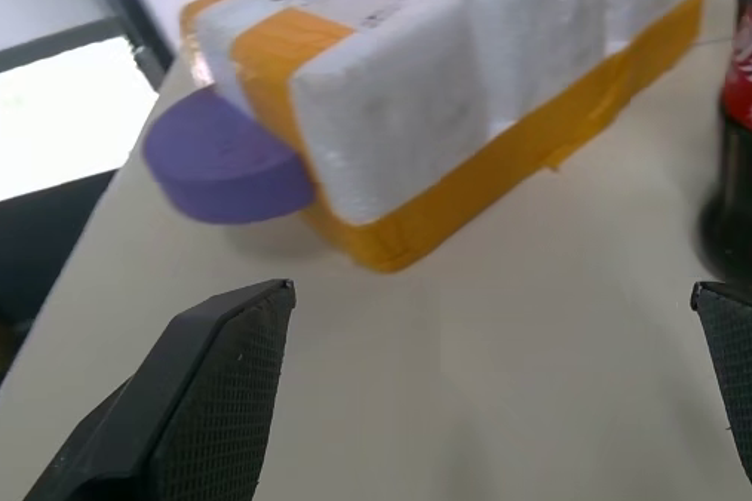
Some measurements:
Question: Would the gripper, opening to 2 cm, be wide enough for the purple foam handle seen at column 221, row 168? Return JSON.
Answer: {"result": false}

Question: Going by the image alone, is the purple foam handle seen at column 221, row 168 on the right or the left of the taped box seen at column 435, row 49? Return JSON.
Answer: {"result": "left"}

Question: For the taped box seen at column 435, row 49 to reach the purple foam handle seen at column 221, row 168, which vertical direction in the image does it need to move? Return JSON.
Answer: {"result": "down"}

